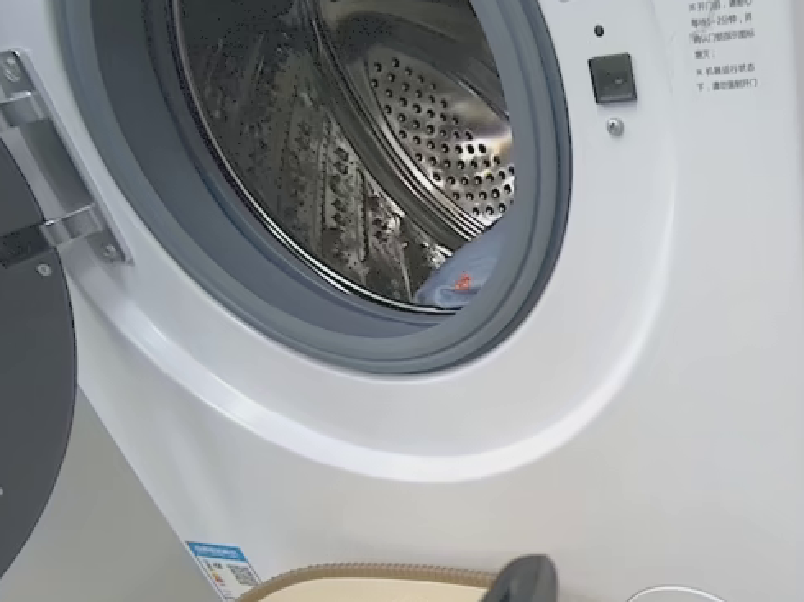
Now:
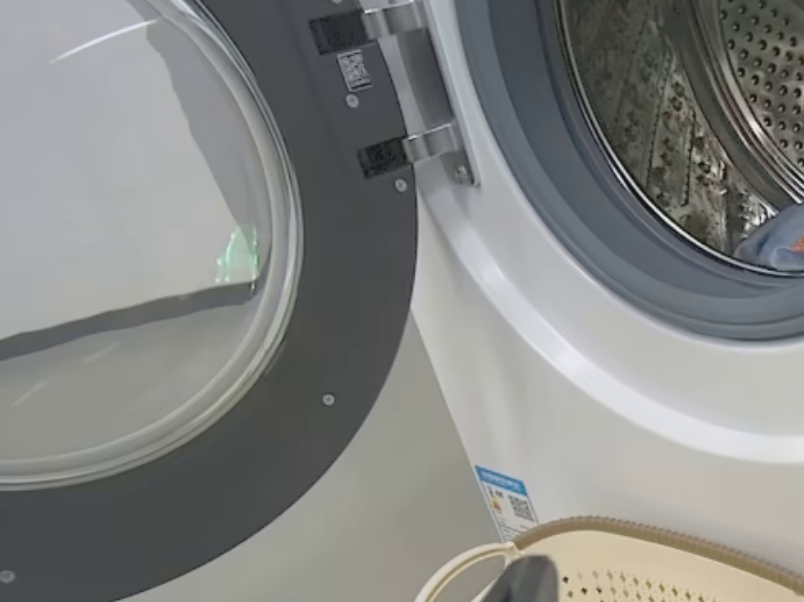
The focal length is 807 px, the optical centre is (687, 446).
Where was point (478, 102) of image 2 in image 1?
[115, 183]
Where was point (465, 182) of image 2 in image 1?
[116, 260]
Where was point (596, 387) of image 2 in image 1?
[289, 441]
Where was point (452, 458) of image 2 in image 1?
[175, 547]
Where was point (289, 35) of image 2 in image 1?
out of view
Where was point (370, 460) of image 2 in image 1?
[80, 565]
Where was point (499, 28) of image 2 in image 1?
[125, 112]
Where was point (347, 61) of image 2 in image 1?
out of view
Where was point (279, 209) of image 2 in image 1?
out of view
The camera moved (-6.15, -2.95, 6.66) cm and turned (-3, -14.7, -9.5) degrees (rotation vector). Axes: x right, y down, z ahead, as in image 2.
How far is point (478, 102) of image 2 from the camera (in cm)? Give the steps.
Match in image 1: (115, 183)
Lens distortion: too large to triangulate
Depth by eye ≈ 49.9 cm
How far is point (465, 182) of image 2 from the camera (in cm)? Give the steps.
Match in image 1: (116, 260)
Lens distortion: too large to triangulate
Depth by eye ≈ 54.1 cm
